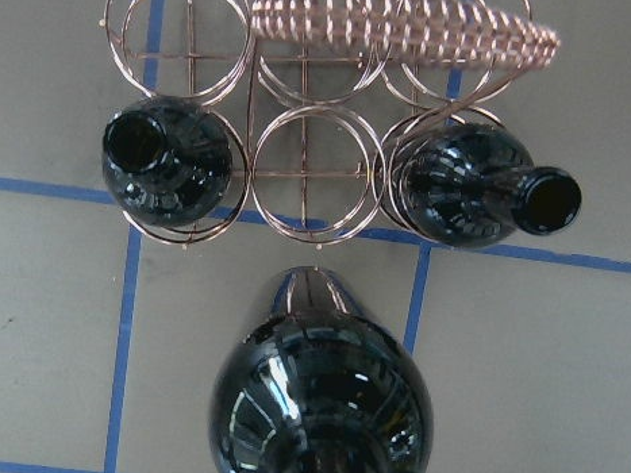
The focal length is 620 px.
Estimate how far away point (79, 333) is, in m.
0.512
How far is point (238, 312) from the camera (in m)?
0.515
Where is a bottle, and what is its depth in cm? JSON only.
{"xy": [166, 153], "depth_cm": 24.7}
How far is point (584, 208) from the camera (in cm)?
51.5
